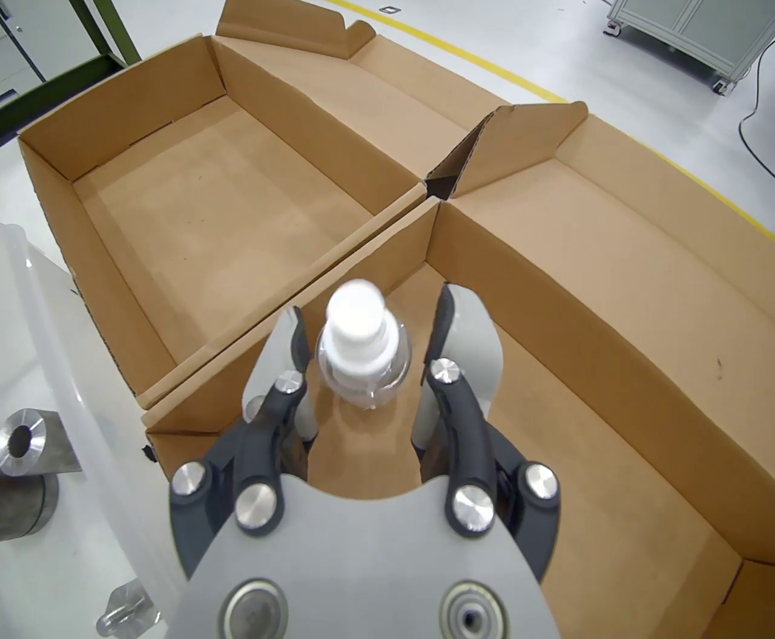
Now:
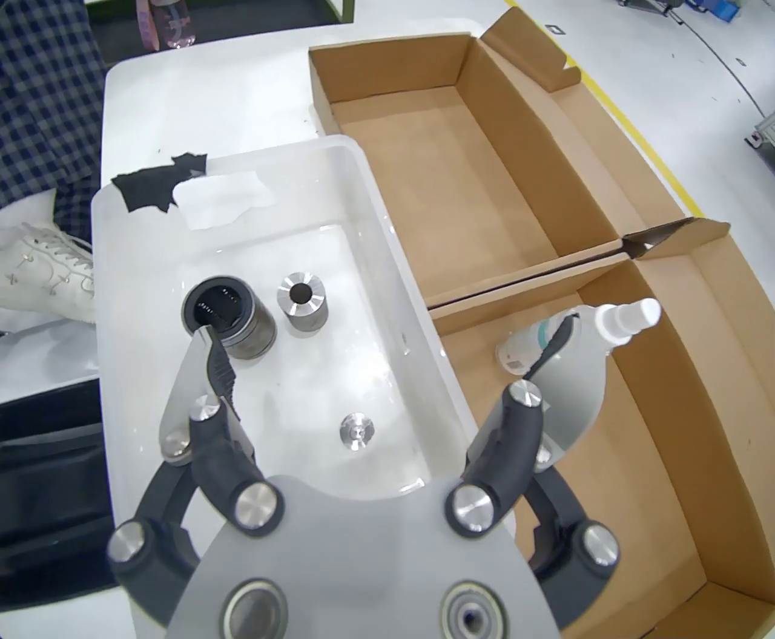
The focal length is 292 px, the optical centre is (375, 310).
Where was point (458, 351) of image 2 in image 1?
hidden
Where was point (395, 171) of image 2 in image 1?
[168, 217]
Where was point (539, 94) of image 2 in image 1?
[321, 65]
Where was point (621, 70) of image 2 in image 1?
[466, 21]
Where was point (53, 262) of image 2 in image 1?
out of view
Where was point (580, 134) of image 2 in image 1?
[392, 86]
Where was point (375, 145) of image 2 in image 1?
[140, 198]
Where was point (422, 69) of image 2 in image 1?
[173, 93]
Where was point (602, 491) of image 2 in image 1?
hidden
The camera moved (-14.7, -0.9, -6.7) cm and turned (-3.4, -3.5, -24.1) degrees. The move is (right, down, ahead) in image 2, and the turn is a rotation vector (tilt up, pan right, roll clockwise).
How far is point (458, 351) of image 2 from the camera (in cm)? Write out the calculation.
In image 1: hidden, so can't triangulate
Depth by eye ≈ 27.8 cm
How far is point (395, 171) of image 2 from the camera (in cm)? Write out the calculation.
In image 1: (168, 217)
Lens distortion: small
Corrected for the turn = (168, 217) rotated by (3.4, 3.5, 24.1) degrees = (246, 129)
Parallax in x = 246 - 395 = -149 px
Pixels from centre = 246 - 375 = -129 px
Depth = (focal length * move right - pixels from centre * move ahead) / parallax = (292 * (-14.7) - (-129) * (-6.7)) / (-149) = (-4292.4 - 864.3) / (-149) = -5156.7 / (-149) = 34.6 cm
